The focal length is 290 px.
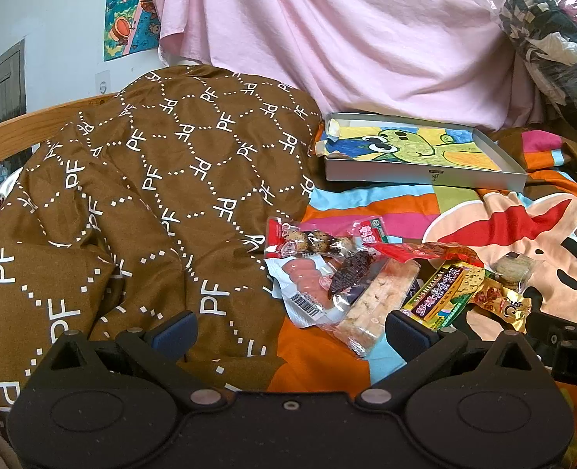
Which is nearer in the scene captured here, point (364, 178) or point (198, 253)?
point (198, 253)

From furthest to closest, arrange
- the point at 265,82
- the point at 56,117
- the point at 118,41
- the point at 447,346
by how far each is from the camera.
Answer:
the point at 118,41 > the point at 265,82 > the point at 56,117 > the point at 447,346

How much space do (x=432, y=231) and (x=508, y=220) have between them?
0.13 metres

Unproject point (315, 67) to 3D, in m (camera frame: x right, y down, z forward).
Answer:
(0.057, -0.356, 0.546)

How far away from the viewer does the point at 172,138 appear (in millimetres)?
382

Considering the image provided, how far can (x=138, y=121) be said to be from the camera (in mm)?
359

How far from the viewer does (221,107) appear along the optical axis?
430 millimetres

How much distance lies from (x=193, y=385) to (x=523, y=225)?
45.0 centimetres

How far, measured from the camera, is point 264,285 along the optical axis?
0.892 ft

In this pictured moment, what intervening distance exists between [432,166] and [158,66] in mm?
707

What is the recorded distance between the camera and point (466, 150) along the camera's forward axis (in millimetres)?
503

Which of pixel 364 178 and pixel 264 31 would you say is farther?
pixel 264 31

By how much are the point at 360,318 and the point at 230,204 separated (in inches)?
8.42

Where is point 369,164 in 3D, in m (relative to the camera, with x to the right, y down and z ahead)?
(0.114, -0.099, 0.393)

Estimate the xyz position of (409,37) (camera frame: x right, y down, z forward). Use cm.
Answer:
(27.0, -44.6, 50.3)

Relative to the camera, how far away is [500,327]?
0.723 ft

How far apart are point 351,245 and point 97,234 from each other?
27.2cm

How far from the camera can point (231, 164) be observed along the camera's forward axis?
388mm

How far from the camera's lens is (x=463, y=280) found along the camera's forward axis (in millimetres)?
241

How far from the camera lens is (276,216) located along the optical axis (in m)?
0.36

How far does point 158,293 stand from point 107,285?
0.04m

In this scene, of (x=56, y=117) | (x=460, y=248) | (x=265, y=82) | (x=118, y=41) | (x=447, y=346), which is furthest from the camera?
(x=118, y=41)

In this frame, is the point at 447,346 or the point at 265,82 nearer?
the point at 447,346
